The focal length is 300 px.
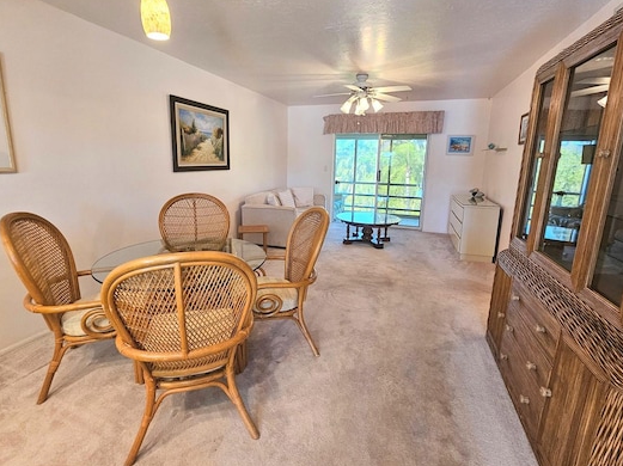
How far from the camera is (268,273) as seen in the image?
355 centimetres

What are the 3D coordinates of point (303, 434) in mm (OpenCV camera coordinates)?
(-46, 967, 1515)

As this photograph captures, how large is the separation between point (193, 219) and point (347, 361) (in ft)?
5.68

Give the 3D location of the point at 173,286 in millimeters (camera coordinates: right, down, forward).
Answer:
(-498, 186, 1068)

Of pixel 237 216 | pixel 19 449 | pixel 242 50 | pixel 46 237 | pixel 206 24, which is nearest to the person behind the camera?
pixel 19 449

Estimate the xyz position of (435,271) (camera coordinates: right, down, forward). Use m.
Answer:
(1.49, 0.45, 3.69)

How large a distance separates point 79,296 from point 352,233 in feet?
13.4

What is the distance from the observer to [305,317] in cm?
257

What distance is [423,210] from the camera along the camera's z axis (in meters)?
5.68

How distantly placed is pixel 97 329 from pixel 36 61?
1.87 m

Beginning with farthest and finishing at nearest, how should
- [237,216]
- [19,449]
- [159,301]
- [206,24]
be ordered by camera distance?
[237,216] > [206,24] > [19,449] > [159,301]

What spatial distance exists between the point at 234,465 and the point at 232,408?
320 millimetres

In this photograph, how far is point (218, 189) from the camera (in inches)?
158

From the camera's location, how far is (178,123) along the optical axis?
3161mm

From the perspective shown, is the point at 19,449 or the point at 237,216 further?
the point at 237,216

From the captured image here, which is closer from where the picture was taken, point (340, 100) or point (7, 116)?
point (7, 116)

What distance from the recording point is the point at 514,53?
280cm

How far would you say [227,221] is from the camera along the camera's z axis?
2.66 m

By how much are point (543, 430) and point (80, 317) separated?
7.55ft

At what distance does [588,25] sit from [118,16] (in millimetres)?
3477

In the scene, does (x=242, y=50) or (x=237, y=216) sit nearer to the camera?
(x=242, y=50)

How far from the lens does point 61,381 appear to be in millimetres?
1761

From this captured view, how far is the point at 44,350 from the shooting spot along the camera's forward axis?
6.68 ft
